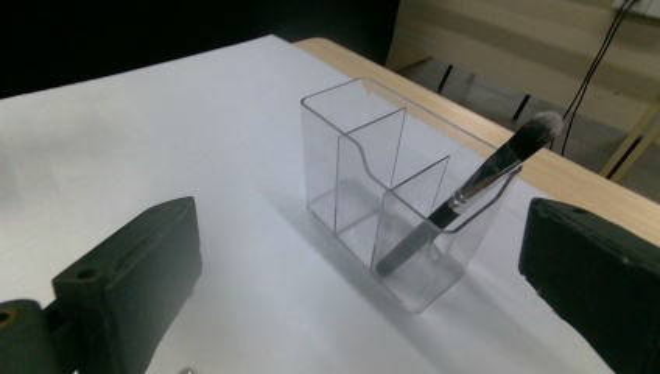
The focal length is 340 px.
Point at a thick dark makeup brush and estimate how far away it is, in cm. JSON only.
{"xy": [544, 125], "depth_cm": 16.1}
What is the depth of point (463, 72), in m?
1.99
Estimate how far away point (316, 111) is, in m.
0.23
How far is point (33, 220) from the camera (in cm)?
27.4
